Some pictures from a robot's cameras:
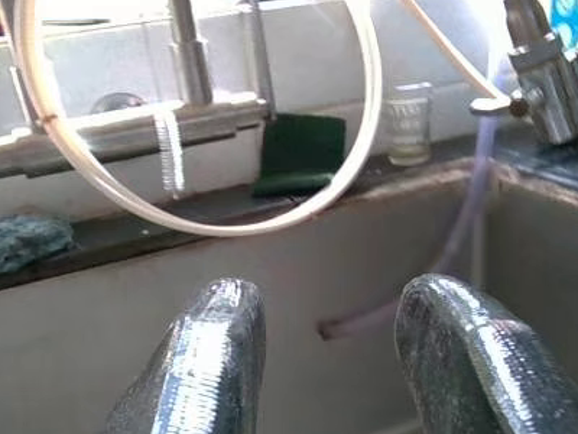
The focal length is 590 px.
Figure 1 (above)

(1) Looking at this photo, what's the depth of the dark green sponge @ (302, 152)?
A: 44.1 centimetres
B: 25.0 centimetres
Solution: A
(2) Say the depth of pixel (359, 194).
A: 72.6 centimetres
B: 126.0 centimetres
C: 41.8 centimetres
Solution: C
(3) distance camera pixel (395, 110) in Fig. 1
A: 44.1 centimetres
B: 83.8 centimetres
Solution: A
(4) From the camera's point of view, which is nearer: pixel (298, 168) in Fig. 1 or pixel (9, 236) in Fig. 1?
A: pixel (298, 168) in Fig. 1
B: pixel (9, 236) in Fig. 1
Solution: B
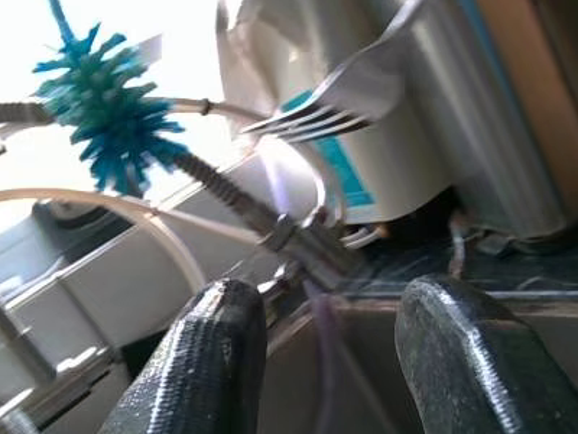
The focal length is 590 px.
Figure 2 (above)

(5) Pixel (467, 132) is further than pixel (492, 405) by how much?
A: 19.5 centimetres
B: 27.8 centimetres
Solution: B
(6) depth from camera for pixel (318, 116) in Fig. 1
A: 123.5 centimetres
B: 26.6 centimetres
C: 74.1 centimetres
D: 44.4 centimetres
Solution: D
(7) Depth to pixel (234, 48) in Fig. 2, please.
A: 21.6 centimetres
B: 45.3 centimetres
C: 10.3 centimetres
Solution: B
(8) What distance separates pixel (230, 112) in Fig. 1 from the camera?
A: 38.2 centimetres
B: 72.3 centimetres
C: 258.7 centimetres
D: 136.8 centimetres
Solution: A
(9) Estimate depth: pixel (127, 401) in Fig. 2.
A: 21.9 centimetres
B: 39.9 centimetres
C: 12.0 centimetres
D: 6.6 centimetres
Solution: D
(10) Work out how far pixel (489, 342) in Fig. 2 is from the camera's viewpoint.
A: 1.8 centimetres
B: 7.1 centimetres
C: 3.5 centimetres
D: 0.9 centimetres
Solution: B
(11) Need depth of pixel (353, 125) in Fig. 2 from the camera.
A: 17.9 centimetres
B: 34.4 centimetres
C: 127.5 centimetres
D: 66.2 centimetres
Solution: B
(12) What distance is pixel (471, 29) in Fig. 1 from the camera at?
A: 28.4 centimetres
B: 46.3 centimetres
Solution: B
